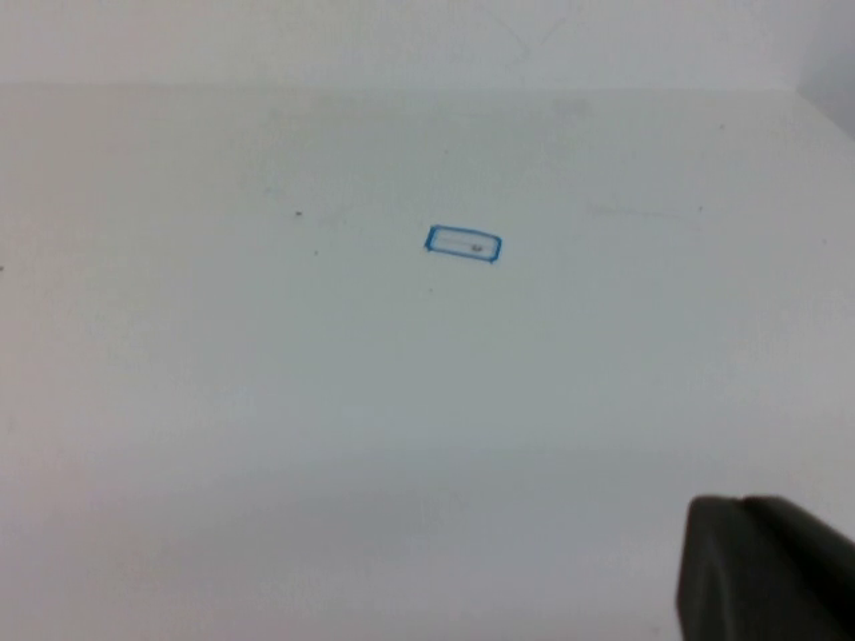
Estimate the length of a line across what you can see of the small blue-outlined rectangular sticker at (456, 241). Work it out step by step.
Real size ≈ 3.8 cm
Endpoints: (427, 236), (499, 250)
Size in the image = √((499 − 427)² + (250 − 236)²) = 73 px
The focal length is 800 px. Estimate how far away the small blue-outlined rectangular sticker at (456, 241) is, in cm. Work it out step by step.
Depth = focal length × real size / size in the image = 800 × 3.8 / 73 = 41.6 cm
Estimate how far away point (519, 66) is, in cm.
54.8
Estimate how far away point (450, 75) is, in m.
0.545
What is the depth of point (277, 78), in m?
0.531
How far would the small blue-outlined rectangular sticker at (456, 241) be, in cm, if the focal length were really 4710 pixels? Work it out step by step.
Depth = focal length × real size / size in the image = 4710 × 3.8 / 73 = 245.2 cm
